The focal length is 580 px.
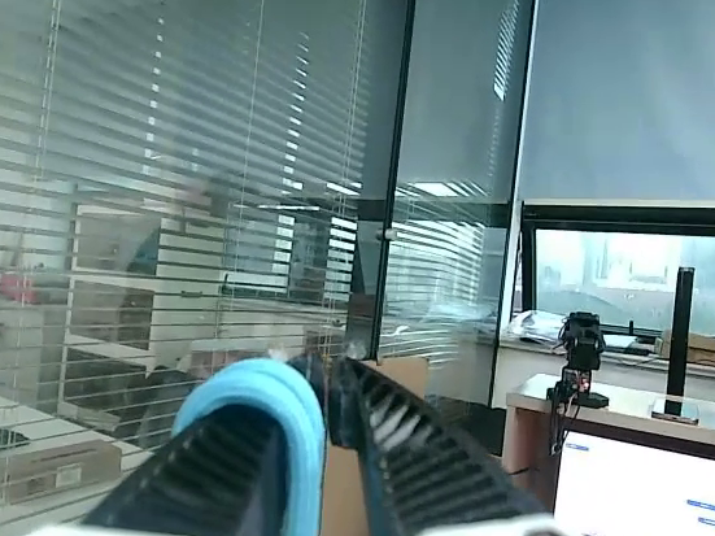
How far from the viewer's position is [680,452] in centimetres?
114.0

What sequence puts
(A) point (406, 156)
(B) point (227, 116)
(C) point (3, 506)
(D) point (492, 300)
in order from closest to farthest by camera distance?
(C) point (3, 506) < (B) point (227, 116) < (A) point (406, 156) < (D) point (492, 300)

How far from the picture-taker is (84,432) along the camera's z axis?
0.767m

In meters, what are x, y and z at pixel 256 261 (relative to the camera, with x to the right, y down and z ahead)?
(-0.181, -0.011, 1.044)

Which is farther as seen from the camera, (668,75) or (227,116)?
(668,75)

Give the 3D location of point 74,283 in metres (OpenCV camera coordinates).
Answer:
(-0.356, 0.020, 0.741)

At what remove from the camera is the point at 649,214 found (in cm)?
228.8

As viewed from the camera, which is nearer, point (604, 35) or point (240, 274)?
point (240, 274)

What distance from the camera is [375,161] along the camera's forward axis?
4.581ft

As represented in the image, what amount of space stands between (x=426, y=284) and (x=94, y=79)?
111.9 cm

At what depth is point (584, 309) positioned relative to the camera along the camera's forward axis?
2396 mm

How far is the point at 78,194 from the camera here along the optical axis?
2.413 feet

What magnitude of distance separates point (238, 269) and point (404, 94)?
756mm

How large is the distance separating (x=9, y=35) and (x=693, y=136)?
7.512ft

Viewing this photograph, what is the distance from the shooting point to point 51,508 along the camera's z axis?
0.733 m

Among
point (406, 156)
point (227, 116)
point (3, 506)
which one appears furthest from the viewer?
point (406, 156)

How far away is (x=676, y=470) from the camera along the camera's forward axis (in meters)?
1.141

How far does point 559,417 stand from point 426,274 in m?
0.643

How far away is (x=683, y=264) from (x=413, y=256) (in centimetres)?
125.3

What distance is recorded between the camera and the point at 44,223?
69.9cm

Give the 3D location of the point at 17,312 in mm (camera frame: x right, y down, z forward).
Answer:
(-393, 51, 680)

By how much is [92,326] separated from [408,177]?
973 mm

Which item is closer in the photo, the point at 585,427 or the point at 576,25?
the point at 585,427
